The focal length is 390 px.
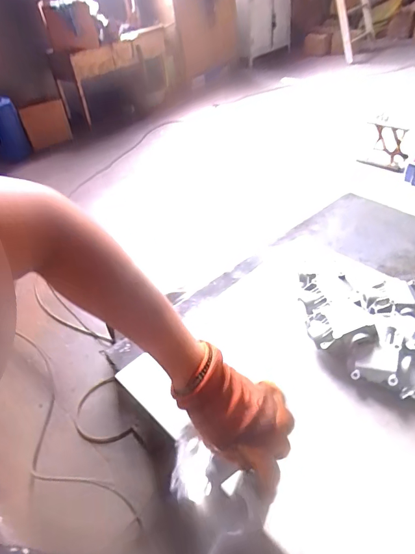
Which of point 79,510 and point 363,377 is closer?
point 363,377

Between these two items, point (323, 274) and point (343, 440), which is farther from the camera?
point (323, 274)

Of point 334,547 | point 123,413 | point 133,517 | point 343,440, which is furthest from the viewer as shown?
point 123,413

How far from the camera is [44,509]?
1180mm

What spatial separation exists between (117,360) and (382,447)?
67.0 cm

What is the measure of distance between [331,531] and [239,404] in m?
0.585

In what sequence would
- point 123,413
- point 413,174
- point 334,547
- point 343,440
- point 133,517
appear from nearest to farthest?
point 334,547 < point 343,440 < point 133,517 < point 123,413 < point 413,174

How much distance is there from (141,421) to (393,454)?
0.804 meters

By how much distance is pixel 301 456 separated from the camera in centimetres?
87.4

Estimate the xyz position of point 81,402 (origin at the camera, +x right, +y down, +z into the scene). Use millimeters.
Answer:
(-471, 468, 1437)

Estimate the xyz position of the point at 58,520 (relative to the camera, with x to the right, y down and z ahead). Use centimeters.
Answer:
(-45.2, 74.0, 116.6)

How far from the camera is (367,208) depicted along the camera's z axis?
153.1 cm

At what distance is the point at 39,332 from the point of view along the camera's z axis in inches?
68.46

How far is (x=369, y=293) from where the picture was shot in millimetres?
1122

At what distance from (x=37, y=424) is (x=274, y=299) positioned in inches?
37.69

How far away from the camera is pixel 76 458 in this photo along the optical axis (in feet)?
4.166

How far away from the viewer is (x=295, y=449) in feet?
2.908

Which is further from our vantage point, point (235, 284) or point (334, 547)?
point (235, 284)

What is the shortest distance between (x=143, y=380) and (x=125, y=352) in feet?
0.371

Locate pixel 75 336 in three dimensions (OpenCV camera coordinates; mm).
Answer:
(-568, 257, 1658)

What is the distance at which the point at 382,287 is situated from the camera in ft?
3.696

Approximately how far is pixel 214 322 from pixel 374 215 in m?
0.797

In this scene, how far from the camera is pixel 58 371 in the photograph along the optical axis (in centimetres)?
153.8
